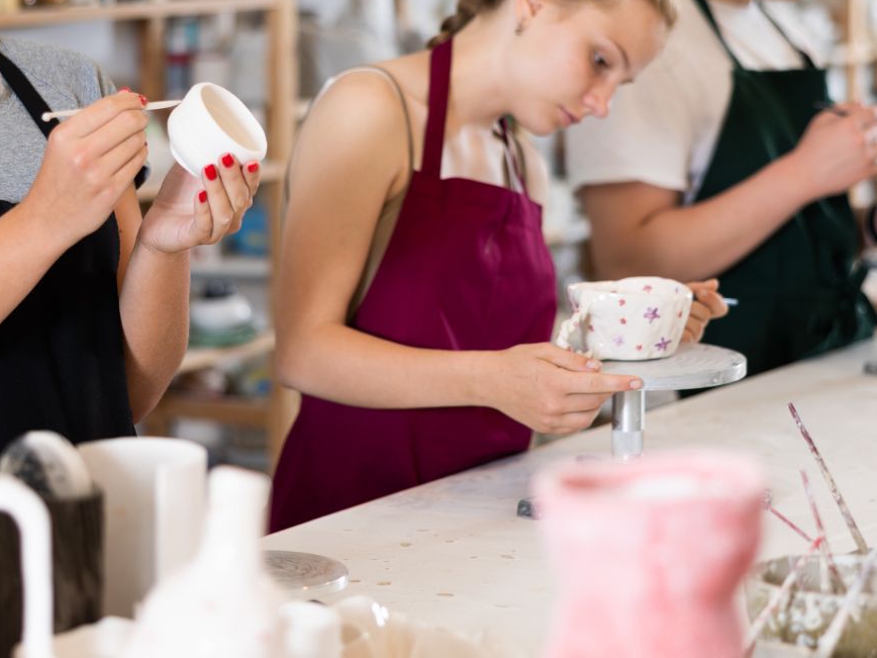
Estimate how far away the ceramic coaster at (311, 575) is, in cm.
204.2
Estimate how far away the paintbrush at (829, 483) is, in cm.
193.4
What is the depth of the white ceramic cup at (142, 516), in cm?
168.5
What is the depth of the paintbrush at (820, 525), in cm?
175.7
